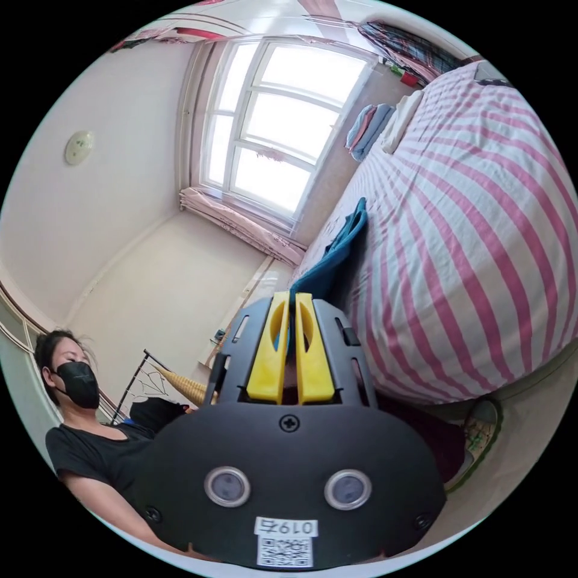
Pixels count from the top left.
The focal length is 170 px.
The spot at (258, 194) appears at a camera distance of 2.85 meters.
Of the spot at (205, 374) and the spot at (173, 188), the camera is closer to the spot at (205, 374).
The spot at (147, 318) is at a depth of 2.01 meters.
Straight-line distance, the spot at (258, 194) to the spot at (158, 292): 2.47 meters.
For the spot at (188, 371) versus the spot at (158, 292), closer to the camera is the spot at (188, 371).
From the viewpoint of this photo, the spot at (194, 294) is 2.42 meters away.
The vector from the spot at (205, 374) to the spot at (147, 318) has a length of 1.27 meters.
